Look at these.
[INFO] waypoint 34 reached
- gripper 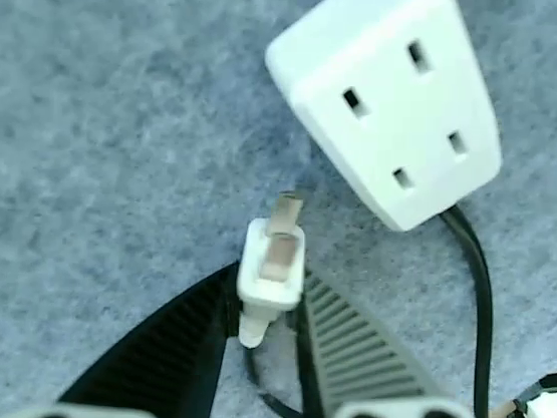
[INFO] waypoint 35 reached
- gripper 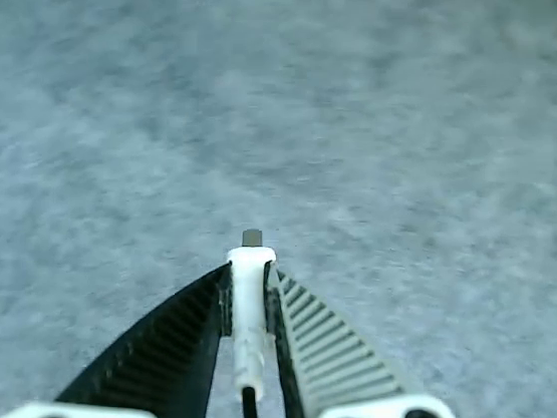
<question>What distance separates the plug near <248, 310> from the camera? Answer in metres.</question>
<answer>0.13 m</answer>
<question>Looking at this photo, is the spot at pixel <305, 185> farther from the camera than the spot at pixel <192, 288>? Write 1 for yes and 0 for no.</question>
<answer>1</answer>
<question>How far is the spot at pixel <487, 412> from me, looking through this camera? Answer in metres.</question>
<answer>0.21 m</answer>
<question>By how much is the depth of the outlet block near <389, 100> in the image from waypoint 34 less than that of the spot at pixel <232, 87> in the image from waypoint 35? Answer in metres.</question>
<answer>0.08 m</answer>
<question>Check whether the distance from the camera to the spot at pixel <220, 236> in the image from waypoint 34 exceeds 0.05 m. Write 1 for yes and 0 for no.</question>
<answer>1</answer>
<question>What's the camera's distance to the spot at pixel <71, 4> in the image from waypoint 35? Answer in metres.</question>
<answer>0.16 m</answer>
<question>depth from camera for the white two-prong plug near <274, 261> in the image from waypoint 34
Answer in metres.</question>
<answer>0.10 m</answer>
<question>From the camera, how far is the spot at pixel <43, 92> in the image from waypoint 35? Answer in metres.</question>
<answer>0.17 m</answer>
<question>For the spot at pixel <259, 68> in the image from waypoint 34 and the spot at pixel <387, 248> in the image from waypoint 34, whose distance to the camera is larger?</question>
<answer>the spot at pixel <387, 248> in the image from waypoint 34</answer>
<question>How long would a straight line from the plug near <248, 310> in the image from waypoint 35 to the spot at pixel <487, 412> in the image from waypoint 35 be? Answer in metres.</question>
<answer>0.14 m</answer>
